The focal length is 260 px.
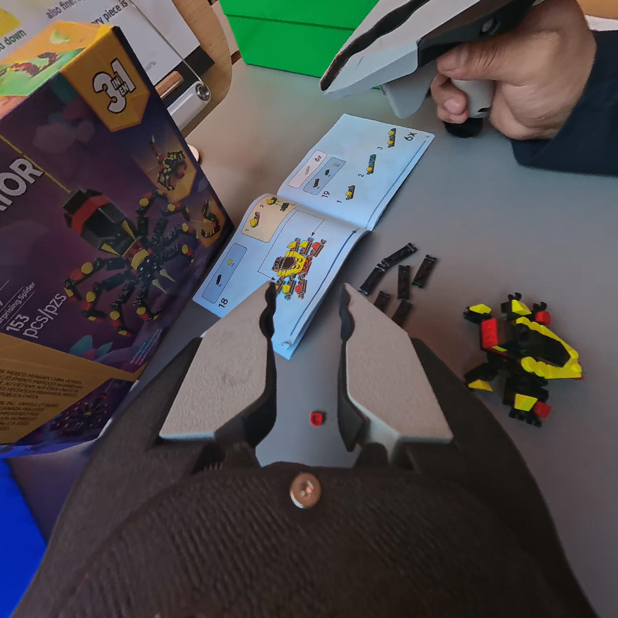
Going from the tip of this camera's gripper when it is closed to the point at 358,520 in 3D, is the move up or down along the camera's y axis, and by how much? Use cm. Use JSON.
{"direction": "down", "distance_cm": 5.2}

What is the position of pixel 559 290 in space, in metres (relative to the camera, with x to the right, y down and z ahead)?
(0.174, -0.013, 0.180)

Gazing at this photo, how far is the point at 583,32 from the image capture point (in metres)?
0.158

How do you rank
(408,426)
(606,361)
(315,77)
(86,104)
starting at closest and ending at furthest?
(408,426) → (86,104) → (606,361) → (315,77)

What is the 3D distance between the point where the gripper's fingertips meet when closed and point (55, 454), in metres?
0.219

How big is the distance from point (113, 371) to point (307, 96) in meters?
0.357

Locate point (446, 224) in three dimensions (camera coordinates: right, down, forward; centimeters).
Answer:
(11.4, -7.0, 21.5)

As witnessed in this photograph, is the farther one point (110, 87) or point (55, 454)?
point (55, 454)

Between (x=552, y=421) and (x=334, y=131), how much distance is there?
0.310 metres

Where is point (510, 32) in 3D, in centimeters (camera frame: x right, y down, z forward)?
(12.3, -16.9, 15.9)

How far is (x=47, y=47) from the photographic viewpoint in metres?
0.120

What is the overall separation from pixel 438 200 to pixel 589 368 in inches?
6.24

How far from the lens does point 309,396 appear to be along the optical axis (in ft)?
0.580

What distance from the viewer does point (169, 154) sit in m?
0.163

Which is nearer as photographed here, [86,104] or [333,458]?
[86,104]

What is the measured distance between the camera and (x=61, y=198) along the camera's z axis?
0.122 metres

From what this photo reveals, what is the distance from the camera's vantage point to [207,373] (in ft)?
0.260

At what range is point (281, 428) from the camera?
171mm

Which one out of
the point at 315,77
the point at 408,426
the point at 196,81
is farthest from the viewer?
the point at 315,77

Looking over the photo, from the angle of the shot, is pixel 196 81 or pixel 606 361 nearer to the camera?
pixel 606 361

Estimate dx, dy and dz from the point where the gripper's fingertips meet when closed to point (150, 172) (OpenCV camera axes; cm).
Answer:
(-9.5, -6.7, 0.4)

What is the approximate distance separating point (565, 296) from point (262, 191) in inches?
10.36

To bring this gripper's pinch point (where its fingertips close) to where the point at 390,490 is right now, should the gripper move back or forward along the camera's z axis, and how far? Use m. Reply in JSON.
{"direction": "back", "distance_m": 0.103}

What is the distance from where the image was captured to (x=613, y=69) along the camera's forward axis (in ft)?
0.537

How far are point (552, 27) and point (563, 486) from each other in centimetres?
26.5

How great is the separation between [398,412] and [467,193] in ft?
0.759

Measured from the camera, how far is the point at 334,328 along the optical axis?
19.4cm
